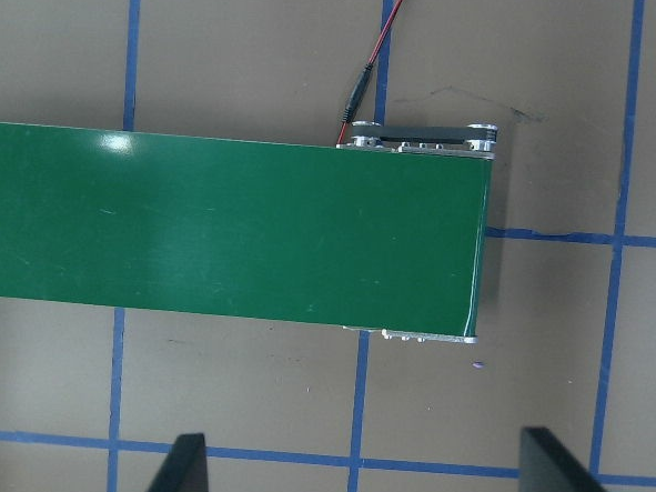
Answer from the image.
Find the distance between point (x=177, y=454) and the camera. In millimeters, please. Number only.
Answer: 130
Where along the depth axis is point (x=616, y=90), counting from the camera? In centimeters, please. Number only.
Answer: 49.2
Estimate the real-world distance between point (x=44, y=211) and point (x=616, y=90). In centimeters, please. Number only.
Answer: 53.3
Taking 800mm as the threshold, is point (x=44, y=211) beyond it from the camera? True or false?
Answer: false
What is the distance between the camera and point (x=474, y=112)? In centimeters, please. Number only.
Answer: 49.5
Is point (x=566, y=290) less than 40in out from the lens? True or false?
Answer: true
